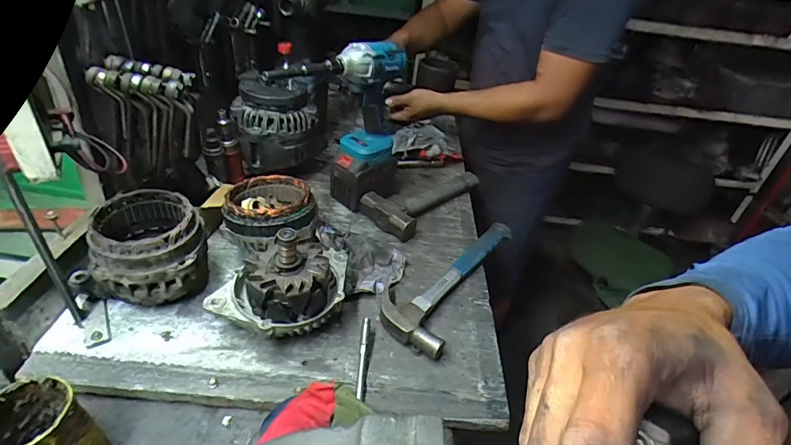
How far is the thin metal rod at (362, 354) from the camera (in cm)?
52.7
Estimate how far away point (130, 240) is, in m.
0.490
